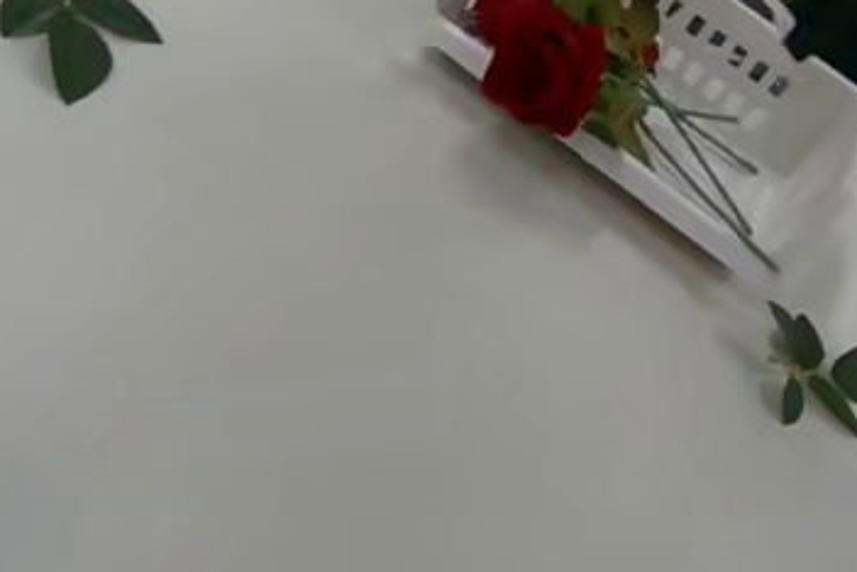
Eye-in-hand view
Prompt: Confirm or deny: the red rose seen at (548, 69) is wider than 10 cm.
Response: Nope.

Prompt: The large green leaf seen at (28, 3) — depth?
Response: 57.8 cm.

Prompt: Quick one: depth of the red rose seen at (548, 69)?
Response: 68.9 cm.

